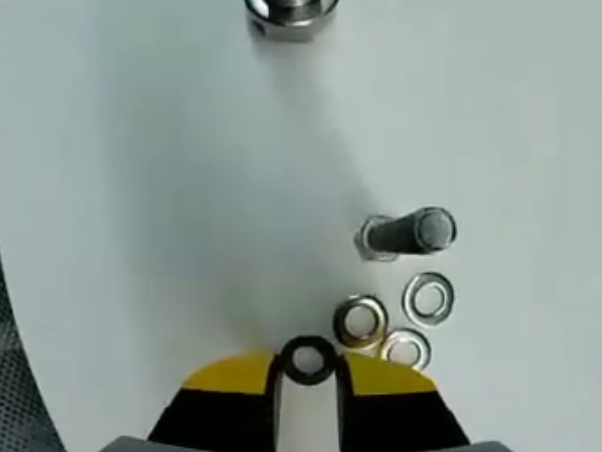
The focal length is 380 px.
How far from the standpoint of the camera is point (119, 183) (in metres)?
0.14

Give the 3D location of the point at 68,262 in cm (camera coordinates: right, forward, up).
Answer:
(-9.5, 13.5, -1.7)

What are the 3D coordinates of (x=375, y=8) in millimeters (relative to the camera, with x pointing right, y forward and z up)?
(32, 138, 91)

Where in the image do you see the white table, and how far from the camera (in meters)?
(559,31), 0.136 meters

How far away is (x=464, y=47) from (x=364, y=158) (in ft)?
0.22

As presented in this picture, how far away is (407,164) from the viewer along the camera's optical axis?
5.28 inches

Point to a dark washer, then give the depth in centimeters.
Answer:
(309, 357), 13.0 centimeters

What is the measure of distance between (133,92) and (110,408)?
0.13 meters

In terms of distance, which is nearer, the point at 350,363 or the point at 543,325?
the point at 350,363

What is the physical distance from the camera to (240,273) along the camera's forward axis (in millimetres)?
133

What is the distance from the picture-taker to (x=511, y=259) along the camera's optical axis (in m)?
0.13

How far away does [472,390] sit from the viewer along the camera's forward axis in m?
0.13

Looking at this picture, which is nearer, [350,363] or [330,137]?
[350,363]

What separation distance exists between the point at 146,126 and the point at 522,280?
0.527ft

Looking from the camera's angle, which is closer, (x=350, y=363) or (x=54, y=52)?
(x=350, y=363)

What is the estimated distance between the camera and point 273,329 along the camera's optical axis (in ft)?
0.43

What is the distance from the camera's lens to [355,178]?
0.440ft

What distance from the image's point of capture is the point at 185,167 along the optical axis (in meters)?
0.14

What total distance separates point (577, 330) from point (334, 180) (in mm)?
126
